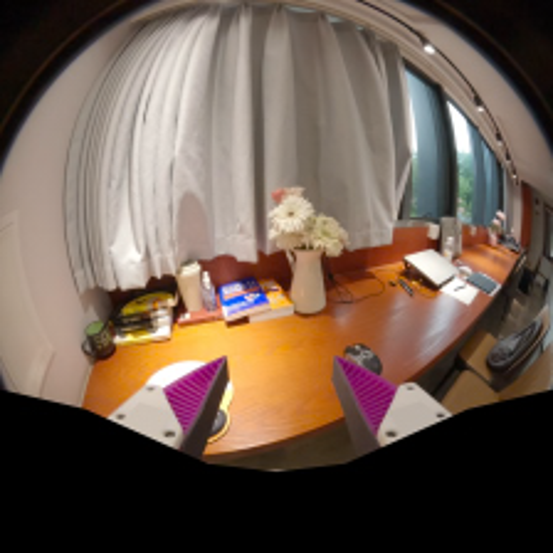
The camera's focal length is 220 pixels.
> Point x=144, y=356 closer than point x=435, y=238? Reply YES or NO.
YES.
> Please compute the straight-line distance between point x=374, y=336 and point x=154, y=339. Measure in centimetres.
I'd say 67.0 centimeters.
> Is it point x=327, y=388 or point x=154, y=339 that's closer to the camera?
The nearer one is point x=327, y=388.
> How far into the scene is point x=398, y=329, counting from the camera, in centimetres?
Depth: 58.9 centimeters.
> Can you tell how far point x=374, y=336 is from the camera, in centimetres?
It's roughly 57.6 centimeters from the lens.
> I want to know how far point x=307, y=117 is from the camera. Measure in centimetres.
Approximately 66.0 centimeters.
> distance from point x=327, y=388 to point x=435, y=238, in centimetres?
I'd say 128.1 centimeters.
